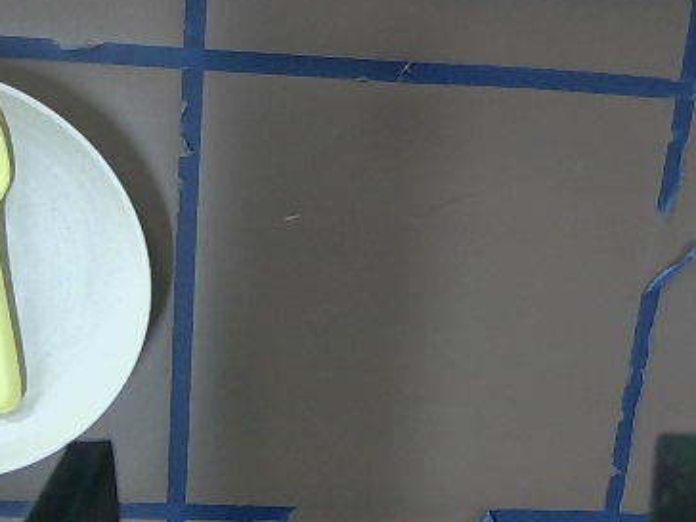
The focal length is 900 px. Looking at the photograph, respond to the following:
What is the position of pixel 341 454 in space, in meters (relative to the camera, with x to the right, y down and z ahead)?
(-0.004, 0.101, 0.472)

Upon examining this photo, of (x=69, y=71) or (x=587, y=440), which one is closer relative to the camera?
(x=69, y=71)

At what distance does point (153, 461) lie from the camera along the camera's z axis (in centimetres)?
46.5

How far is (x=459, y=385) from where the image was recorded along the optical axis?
0.468m

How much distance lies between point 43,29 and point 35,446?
200 mm

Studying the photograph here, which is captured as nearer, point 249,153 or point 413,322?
point 249,153

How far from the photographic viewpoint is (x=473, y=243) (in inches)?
17.63

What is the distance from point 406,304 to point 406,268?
0.019 meters

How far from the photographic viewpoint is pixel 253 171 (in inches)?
16.81

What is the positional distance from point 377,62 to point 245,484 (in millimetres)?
228

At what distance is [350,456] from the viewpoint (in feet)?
1.552

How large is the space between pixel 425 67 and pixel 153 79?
0.417 ft

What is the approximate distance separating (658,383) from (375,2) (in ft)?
0.814

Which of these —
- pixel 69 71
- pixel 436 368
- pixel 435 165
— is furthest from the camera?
pixel 436 368

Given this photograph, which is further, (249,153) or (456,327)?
(456,327)

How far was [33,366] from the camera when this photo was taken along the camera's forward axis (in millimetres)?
441

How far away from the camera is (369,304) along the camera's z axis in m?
0.451

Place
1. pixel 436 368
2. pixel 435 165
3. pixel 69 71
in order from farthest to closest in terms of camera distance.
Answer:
pixel 436 368 > pixel 435 165 > pixel 69 71

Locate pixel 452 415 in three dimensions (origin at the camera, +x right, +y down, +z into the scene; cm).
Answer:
(5.4, 8.1, 47.3)

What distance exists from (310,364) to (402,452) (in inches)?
2.77

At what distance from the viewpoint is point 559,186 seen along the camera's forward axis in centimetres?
44.4

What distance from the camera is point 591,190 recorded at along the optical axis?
1.465 ft

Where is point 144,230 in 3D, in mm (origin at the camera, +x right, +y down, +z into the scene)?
(-99, -15, 431)
